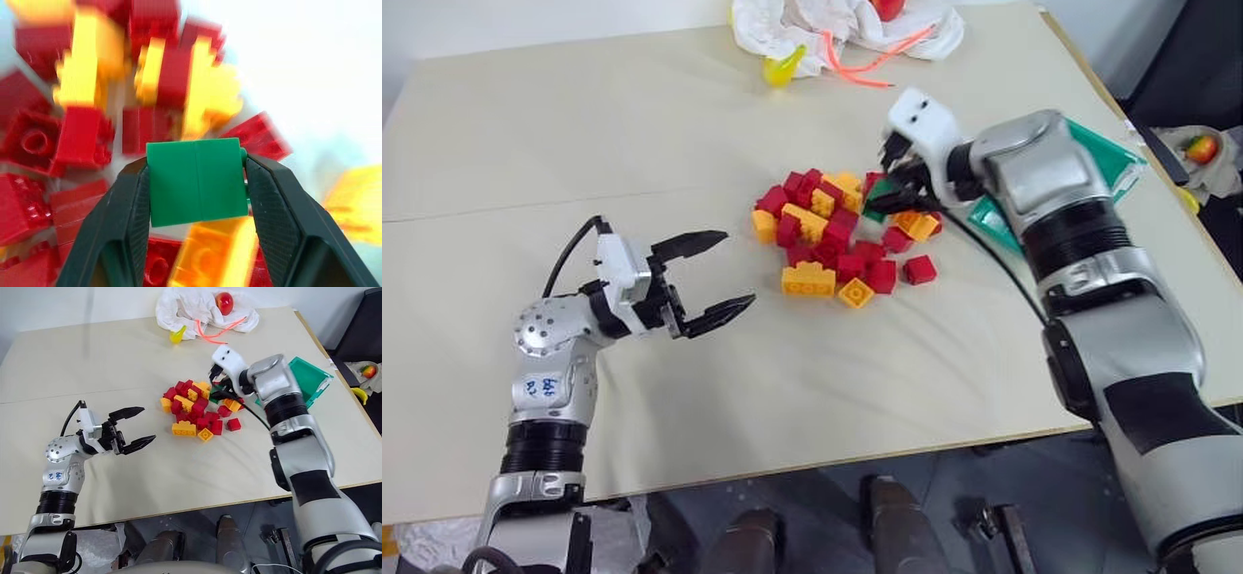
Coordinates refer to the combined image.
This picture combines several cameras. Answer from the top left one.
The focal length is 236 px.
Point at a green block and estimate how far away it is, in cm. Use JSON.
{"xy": [197, 179], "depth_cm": 9.2}
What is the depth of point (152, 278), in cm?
11.5
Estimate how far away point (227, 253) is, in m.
0.102
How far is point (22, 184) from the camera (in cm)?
11.0
